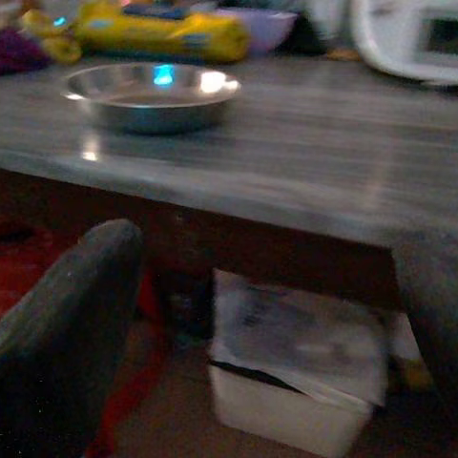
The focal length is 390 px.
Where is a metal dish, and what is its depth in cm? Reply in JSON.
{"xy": [135, 97], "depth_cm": 38.3}
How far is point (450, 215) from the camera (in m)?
0.234
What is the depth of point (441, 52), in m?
0.516
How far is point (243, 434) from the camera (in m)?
0.834
